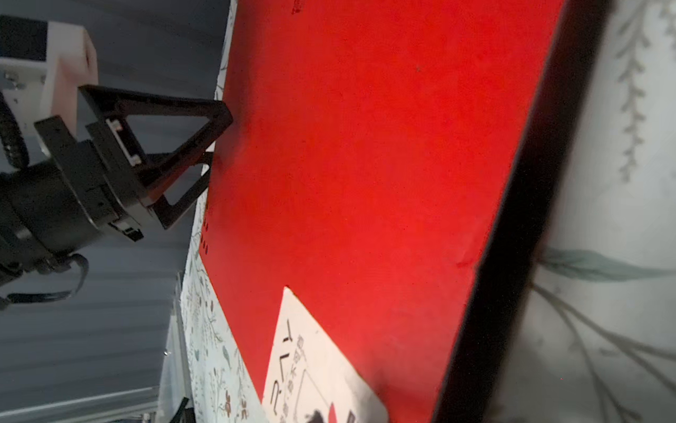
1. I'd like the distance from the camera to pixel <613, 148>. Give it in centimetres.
6.9
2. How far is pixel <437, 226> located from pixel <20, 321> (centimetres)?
66.1
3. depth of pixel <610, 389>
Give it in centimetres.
6.4
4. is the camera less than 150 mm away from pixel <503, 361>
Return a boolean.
true
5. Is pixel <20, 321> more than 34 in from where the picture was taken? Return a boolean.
false
